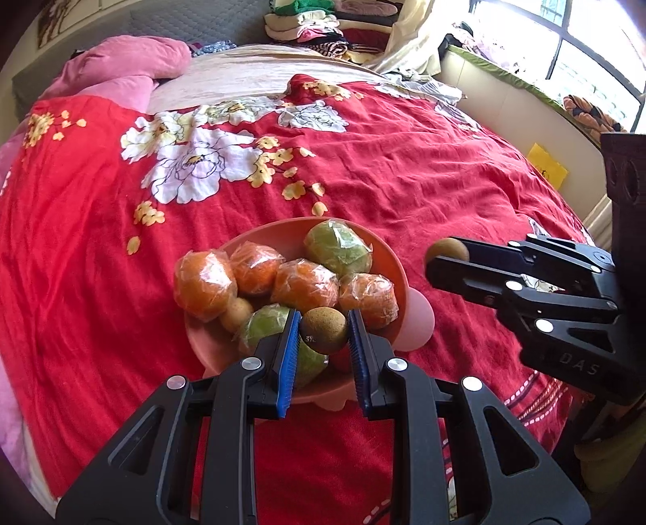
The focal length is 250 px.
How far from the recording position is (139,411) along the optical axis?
0.157ft

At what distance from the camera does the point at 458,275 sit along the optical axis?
114 millimetres

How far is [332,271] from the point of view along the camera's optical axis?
0.547 ft

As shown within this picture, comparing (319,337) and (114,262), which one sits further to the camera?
(114,262)

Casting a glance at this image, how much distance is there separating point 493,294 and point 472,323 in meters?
0.089

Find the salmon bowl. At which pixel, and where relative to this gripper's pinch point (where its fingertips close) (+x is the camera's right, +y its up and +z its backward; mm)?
[388,250], offset (50, 41, -56)

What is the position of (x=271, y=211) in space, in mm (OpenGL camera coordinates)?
(-46, 42, -218)

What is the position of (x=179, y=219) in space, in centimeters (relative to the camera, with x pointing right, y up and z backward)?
(-13.0, 3.5, -19.7)

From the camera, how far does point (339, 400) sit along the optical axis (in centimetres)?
12.4

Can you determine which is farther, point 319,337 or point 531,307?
point 319,337

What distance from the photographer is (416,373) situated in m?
0.073

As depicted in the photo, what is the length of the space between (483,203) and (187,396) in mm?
341

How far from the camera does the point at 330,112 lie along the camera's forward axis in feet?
1.150

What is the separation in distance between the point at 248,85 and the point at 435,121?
0.459m

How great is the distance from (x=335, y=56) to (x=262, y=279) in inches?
63.47

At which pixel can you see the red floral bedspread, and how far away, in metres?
(404, 170), 0.274 metres

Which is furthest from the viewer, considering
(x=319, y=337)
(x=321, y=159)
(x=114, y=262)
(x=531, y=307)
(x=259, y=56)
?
(x=259, y=56)

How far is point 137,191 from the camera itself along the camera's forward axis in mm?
216

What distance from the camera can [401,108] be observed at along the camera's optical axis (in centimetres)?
43.0
